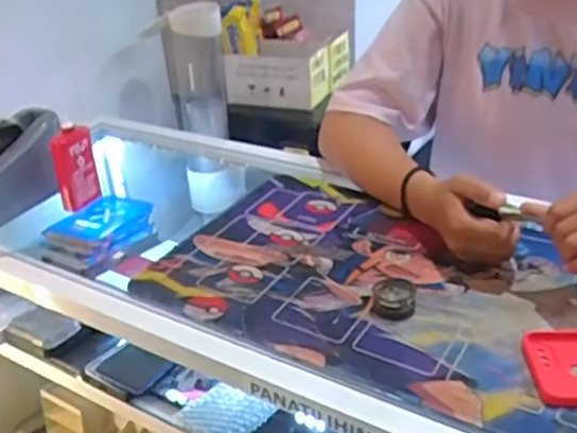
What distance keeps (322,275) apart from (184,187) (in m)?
0.532

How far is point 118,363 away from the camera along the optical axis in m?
0.819

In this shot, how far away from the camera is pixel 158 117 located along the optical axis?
1.170 m

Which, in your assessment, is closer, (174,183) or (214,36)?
(214,36)

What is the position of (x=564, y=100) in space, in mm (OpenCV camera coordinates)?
(313, -132, 777)

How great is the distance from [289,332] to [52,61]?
64.5cm

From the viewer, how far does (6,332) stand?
88.0cm

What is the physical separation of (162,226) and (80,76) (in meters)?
0.308

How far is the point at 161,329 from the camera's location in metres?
0.619

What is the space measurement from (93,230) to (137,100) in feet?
0.848

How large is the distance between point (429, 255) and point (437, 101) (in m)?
0.258

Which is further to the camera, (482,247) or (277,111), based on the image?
(277,111)

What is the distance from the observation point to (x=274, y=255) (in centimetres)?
71.4

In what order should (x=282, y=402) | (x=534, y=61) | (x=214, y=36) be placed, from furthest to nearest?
(x=214, y=36) → (x=534, y=61) → (x=282, y=402)

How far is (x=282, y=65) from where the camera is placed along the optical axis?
1.107m

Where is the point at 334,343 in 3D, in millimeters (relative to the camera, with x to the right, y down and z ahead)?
(40, 112, 592)

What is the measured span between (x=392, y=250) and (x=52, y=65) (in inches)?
24.52

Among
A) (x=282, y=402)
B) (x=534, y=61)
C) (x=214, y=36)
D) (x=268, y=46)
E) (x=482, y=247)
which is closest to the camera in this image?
(x=282, y=402)

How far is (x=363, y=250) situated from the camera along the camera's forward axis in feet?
2.335

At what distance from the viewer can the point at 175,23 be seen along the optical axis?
3.277ft

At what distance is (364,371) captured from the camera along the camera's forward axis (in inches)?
22.09

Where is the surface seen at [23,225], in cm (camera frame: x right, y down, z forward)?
(-40.8, 1.4, 101.0)

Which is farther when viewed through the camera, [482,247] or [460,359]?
[482,247]
